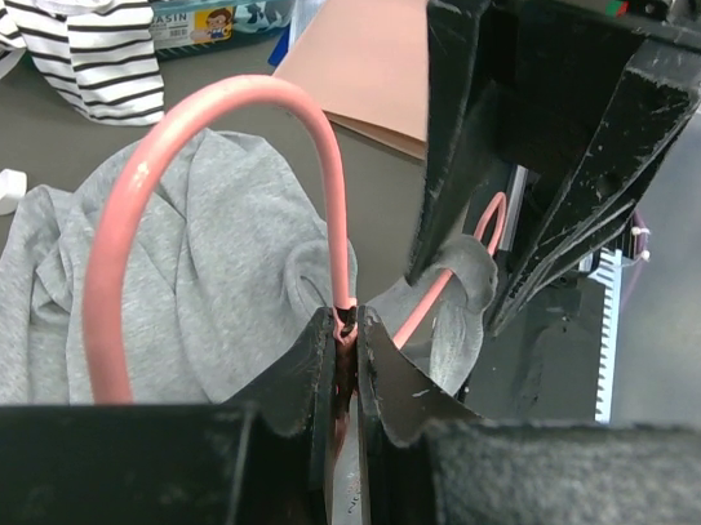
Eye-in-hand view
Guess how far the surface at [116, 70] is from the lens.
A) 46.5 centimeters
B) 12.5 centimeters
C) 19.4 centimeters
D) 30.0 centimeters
A)
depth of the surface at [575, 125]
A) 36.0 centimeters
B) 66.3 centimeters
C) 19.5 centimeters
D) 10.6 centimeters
C)
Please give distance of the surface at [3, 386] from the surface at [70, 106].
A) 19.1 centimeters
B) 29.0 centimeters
B)
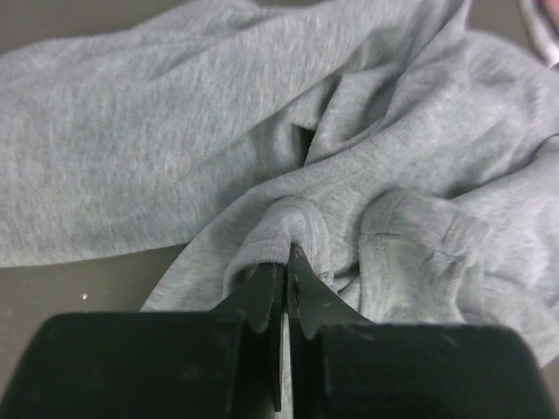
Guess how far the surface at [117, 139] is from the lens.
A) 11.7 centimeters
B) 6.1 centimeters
A)
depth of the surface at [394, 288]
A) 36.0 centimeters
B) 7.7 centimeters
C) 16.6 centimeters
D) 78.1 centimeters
C)
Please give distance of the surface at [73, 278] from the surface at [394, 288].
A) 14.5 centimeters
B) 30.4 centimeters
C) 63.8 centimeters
A)
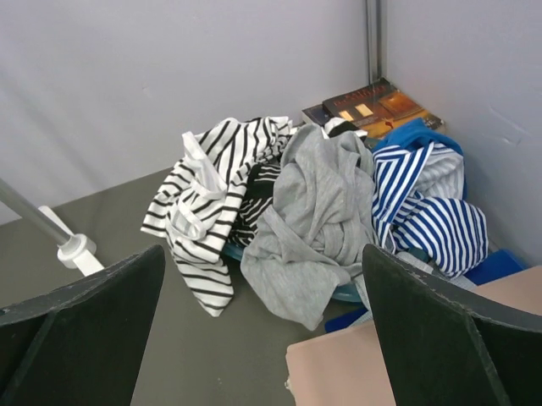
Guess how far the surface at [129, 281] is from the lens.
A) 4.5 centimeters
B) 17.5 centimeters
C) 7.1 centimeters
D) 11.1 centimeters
D)
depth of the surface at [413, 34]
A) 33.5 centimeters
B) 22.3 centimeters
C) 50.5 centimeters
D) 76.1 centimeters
C)
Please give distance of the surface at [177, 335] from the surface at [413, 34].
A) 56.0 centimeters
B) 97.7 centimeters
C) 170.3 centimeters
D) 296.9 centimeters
A)
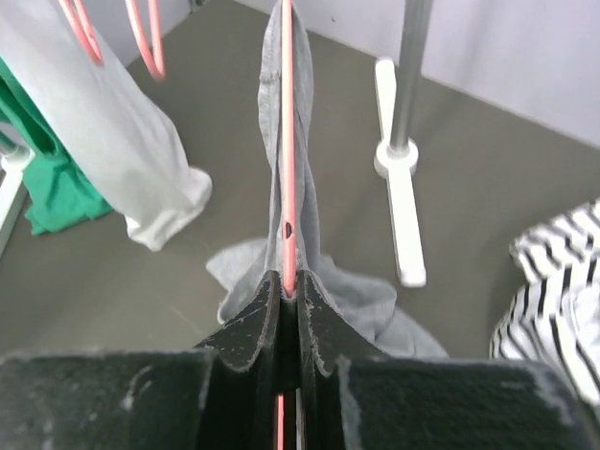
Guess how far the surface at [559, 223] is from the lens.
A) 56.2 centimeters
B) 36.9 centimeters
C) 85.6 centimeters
B)
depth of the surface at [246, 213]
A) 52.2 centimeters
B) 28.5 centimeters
A)
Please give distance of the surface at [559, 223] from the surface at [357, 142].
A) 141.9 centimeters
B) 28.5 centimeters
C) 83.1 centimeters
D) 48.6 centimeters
B)
